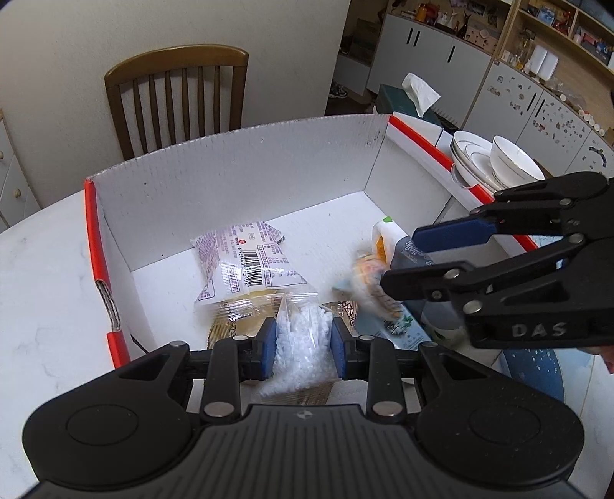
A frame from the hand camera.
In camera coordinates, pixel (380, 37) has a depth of 189.3 cm.
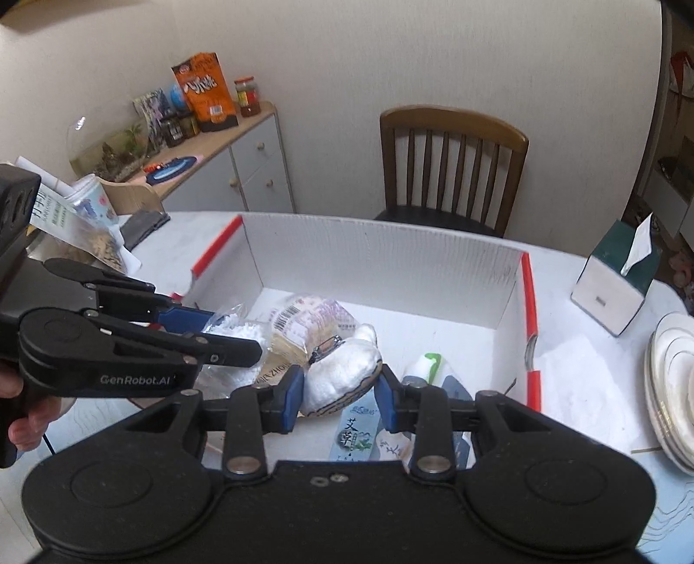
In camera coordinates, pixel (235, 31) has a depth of 75.5 cm.
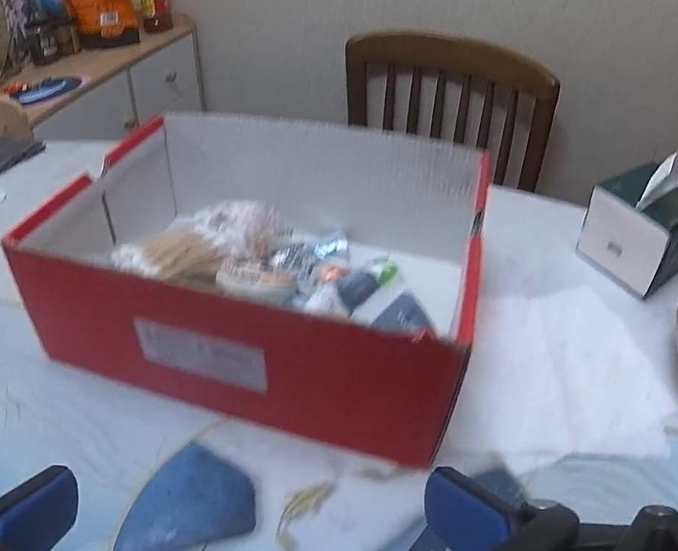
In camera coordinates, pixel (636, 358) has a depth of 38.4 cm.
